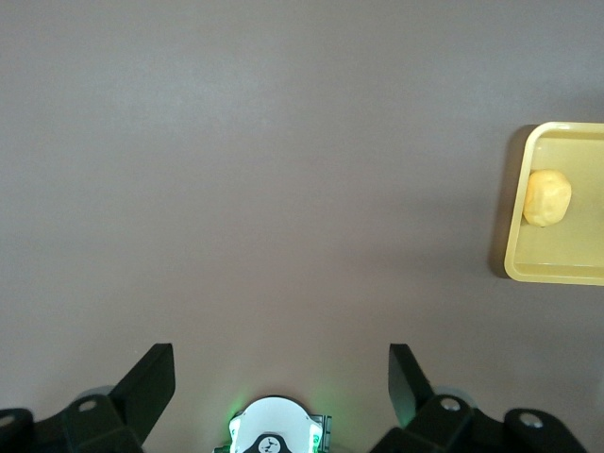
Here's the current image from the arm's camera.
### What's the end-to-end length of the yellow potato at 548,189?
Physically, the yellow potato at 548,189 is about 3.5 inches in length.

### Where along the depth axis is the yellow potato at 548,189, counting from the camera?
Along the camera's viewing axis, the yellow potato at 548,189 is 21.8 inches out.

